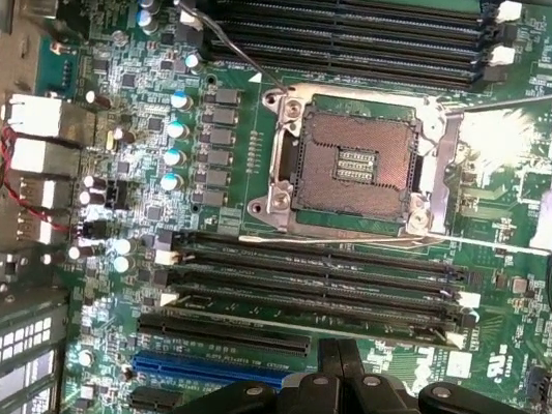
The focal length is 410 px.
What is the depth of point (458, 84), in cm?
19.9
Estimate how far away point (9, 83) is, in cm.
18.4
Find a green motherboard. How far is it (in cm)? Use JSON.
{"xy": [514, 139], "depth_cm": 20.3}
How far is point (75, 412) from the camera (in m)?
0.22
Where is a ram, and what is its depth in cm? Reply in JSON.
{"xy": [309, 318], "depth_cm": 21.0}
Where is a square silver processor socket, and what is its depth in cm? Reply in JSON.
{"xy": [353, 170], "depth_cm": 20.7}
